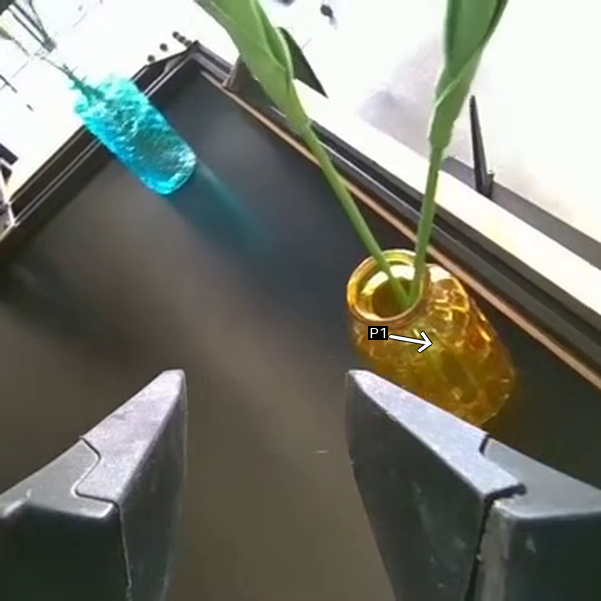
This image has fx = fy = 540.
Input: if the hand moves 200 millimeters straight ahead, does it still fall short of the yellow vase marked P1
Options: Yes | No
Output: No
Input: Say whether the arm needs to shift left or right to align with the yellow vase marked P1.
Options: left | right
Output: right
